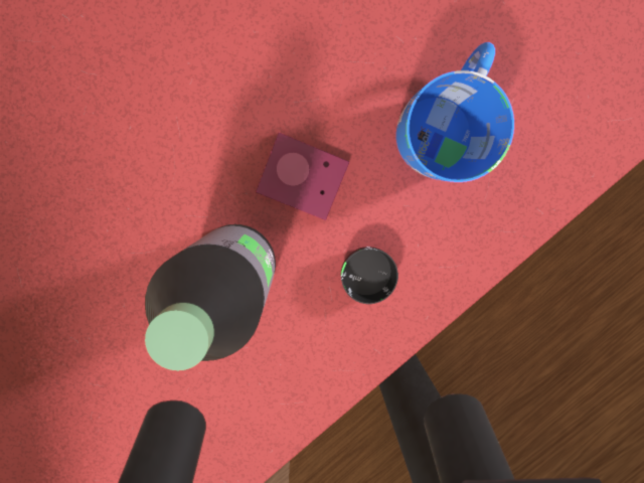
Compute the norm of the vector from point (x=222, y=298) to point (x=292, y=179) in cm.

About 16 centimeters

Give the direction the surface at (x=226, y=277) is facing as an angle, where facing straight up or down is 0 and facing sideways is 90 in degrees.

About 60°

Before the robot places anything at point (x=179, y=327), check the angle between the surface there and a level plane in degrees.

About 0°

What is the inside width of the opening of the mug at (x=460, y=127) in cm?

About 7 centimeters

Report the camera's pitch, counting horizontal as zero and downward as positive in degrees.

About 81°

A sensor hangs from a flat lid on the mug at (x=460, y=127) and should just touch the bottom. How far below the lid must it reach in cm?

About 7 centimeters

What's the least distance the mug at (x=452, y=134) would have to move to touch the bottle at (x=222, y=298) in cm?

About 13 centimeters

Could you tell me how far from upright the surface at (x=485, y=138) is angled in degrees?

About 6°

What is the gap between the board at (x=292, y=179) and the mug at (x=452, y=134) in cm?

About 4 centimeters

